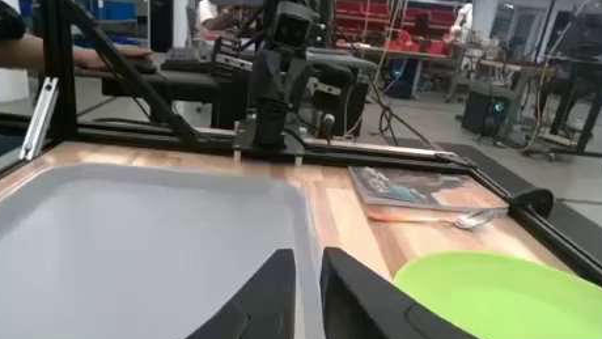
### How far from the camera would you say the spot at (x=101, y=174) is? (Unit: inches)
Its depth is about 22.0 in.

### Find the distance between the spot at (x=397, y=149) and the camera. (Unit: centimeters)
It's roughly 83.4 cm from the lens.

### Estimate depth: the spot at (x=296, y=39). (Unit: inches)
Around 22.6 in.

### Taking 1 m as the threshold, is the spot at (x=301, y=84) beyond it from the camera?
no

